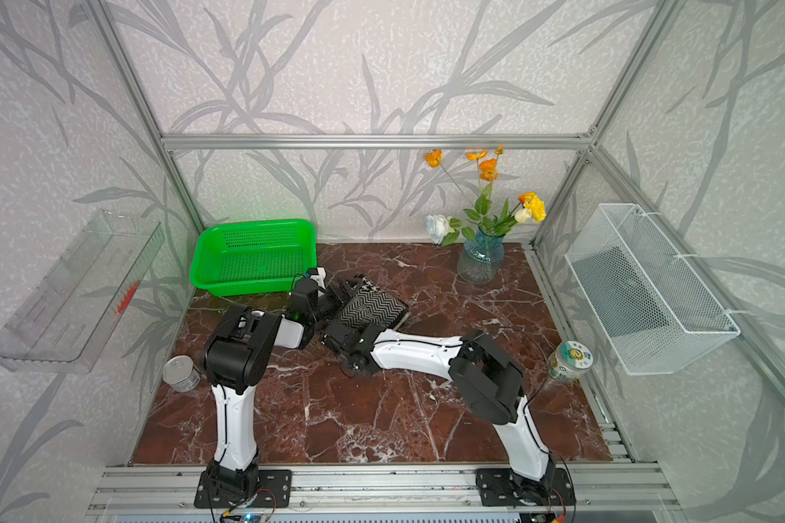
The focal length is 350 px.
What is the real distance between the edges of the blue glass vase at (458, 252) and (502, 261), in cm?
13.1
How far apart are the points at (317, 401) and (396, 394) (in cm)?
20.5
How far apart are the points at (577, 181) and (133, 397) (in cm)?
137.7
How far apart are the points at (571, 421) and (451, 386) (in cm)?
29.2
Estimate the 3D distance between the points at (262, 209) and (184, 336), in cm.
46.8
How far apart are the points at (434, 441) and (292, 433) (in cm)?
33.8
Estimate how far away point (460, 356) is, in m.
0.548
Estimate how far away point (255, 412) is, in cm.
86.5
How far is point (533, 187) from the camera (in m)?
1.113
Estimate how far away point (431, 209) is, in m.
1.178
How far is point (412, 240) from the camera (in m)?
1.276
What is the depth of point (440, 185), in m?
1.112
